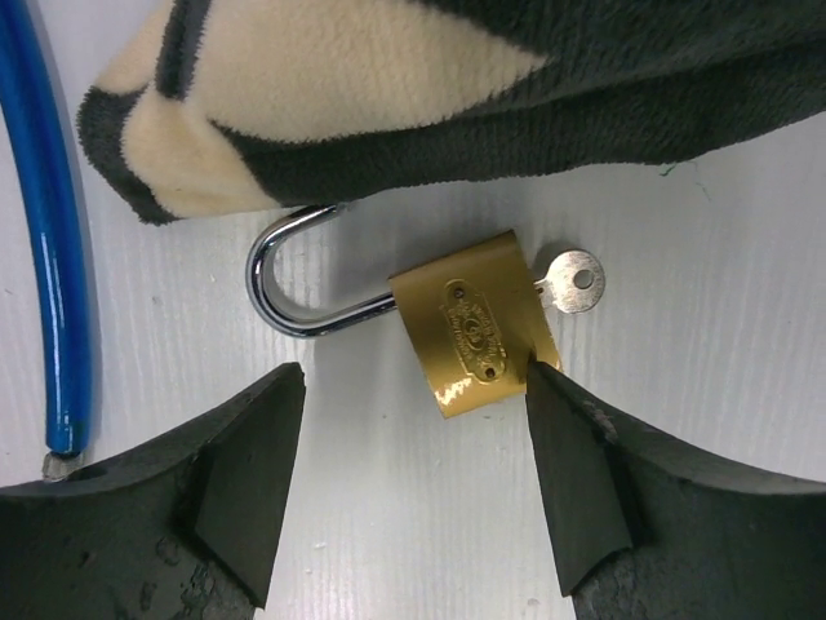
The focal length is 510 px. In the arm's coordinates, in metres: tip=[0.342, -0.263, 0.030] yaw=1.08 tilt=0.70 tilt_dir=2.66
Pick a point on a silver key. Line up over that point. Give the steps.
Silver key: at (571, 279)
Where the gripper would land: (413, 359)
Offset right in the picture ≈ 0.049 m
Offset up in the picture ≈ 0.027 m
Picture right, in the arm's axes = (cos(yaw), sin(yaw)) = (cos(1.08), sin(1.08)) = (0.471, 0.882)
Picture up, in the arm's axes = (-sin(yaw), cos(yaw)) = (-0.882, 0.471)
Move = offset right × picture right + offset up × picture up = 0.049 × (0.471, 0.882) + 0.027 × (-0.882, 0.471) = (-0.001, 0.056) m
Target = tip + move = (0.342, -0.263) + (-0.001, 0.056) = (0.341, -0.207) m
Length of the move = √((-0.001)² + 0.056²) = 0.056 m
Lined up before the move (within 0.02 m)? 0.056 ≥ 0.02, so no
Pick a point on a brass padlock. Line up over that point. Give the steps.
Brass padlock: at (476, 339)
Where the gripper would land: (413, 359)
Offset right in the picture ≈ 0.019 m
Offset up in the picture ≈ 0.011 m
Picture right, in the arm's axes = (cos(yaw), sin(yaw)) = (cos(1.08), sin(1.08)) = (0.471, 0.882)
Picture up, in the arm's axes = (-sin(yaw), cos(yaw)) = (-0.882, 0.471)
Move = offset right × picture right + offset up × picture up = 0.019 × (0.471, 0.882) + 0.011 × (-0.882, 0.471) = (-0.001, 0.022) m
Target = tip + move = (0.342, -0.263) + (-0.001, 0.022) = (0.341, -0.241) m
Length of the move = √((-0.001)² + 0.022²) = 0.022 m
Lined up before the move (within 0.02 m)? 0.022 ≥ 0.02, so no
